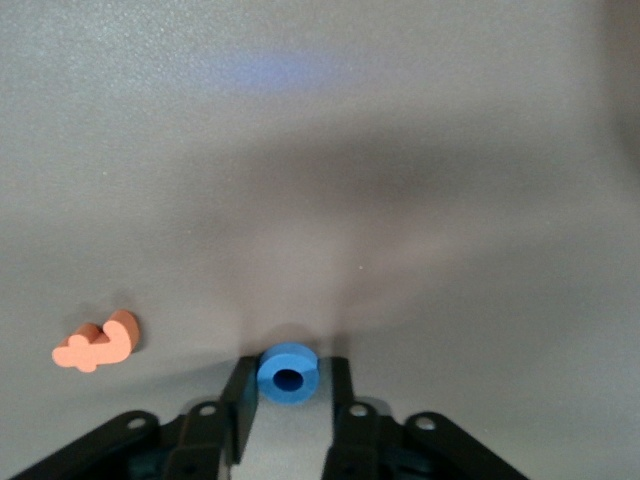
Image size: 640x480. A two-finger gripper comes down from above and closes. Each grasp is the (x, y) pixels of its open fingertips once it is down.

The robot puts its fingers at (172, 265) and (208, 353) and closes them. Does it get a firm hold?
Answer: No

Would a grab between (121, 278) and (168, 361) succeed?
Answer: No

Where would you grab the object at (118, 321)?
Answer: [[75, 295], [124, 377]]

